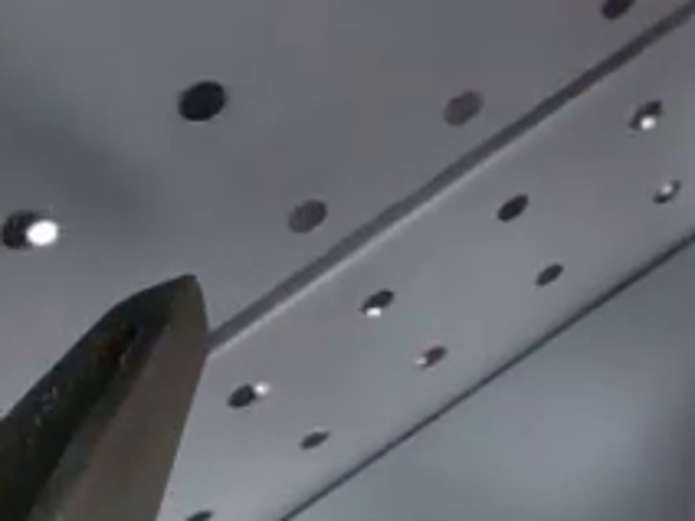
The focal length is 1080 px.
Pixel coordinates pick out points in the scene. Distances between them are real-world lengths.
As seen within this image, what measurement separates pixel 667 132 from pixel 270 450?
78 millimetres

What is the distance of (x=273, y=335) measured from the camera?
0.151 metres

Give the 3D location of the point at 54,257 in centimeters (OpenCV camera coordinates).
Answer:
(-3.2, 0.0, 12.7)

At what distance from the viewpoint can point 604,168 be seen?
158 millimetres

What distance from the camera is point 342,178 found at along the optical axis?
0.452 feet

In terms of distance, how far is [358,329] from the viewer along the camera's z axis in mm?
158

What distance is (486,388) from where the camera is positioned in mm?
181

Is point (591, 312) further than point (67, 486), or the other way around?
point (591, 312)

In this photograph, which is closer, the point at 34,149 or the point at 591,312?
the point at 34,149

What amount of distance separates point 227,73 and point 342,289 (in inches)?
1.63

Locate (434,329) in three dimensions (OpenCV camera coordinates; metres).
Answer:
(0.014, 0.011, 0.165)

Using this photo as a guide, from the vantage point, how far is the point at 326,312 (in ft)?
0.501

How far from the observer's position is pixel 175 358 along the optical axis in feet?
0.403

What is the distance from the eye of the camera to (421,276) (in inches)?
6.15

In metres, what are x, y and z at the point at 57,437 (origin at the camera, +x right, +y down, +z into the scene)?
(-0.026, 0.017, 0.103)

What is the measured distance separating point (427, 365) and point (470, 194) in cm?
3.4

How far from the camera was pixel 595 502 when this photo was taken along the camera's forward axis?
0.166 m

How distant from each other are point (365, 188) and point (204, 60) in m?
0.031

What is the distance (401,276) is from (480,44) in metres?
0.037

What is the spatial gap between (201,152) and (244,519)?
0.075 metres
